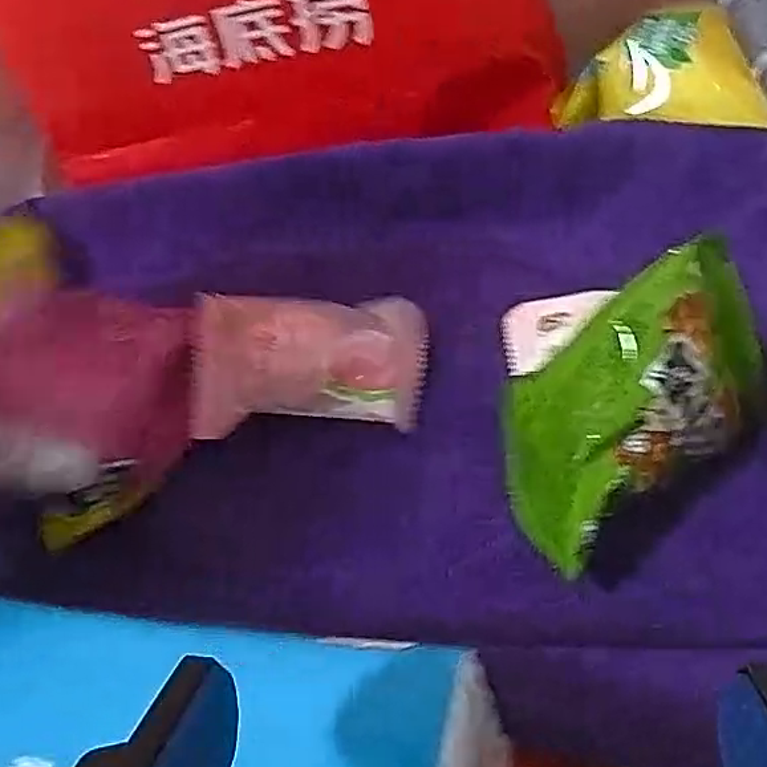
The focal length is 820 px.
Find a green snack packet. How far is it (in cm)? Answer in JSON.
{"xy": [633, 396], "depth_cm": 18.6}
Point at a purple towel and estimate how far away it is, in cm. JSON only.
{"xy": [408, 542], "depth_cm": 22.5}
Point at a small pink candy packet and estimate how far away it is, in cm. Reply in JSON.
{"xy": [315, 362], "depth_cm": 25.4}
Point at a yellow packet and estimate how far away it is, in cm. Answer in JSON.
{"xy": [660, 70], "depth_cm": 28.8}
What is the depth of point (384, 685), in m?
0.14
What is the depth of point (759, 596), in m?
0.18
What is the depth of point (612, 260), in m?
0.28
